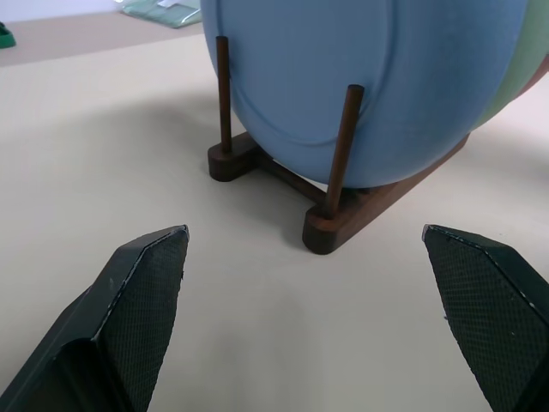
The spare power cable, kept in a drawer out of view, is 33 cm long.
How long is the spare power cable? 33 cm
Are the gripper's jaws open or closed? Open
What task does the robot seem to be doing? Handling plates at a dish rack
Which has the larger depth value, the blue plate at x=369, y=87 or the rack at x=342, y=220? the rack
Estimate how far the blue plate at x=369, y=87 lies from the rack at x=342, y=220 in the physical scene. 7.7 cm
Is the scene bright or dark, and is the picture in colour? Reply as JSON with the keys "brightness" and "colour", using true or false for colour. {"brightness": "bright", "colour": true}
